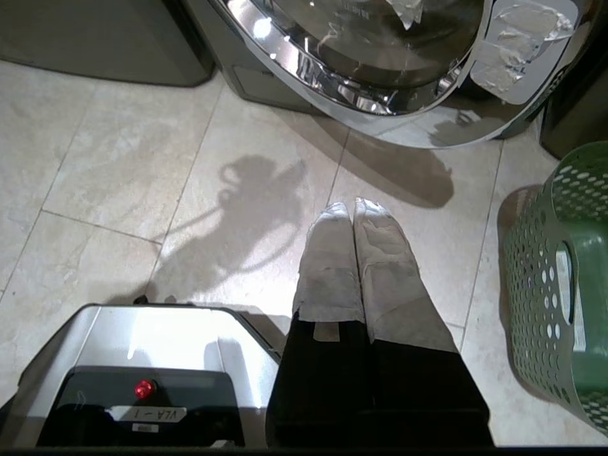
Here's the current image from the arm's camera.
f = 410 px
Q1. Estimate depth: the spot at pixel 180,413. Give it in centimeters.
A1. Its depth is about 60.9 centimeters.

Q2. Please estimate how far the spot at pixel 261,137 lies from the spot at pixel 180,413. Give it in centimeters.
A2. 64.4 centimeters or so.

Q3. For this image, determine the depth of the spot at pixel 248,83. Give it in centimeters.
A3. I'd say 93.8 centimeters.

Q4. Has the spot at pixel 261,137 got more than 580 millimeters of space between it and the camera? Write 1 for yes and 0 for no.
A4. 1

